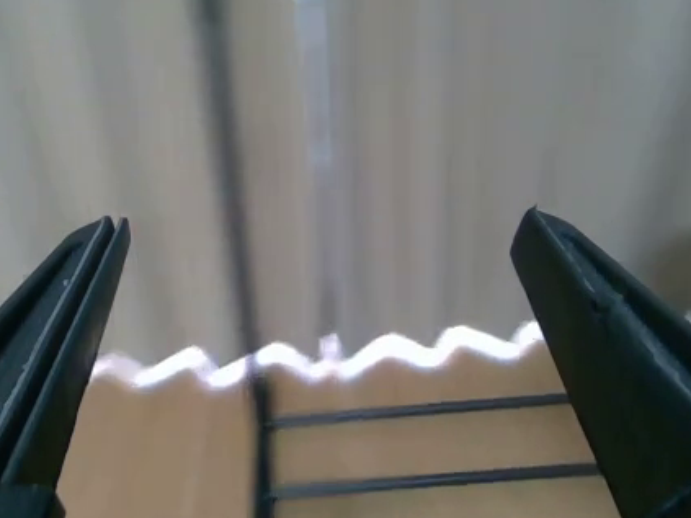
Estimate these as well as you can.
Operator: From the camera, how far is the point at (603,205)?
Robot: about 1082 mm
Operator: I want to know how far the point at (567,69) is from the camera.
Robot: about 952 mm
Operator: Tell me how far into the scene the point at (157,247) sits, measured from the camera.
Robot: about 1033 mm
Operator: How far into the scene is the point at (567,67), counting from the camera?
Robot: about 951 mm
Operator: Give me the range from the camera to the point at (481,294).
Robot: about 1159 mm
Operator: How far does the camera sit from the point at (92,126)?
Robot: about 898 mm
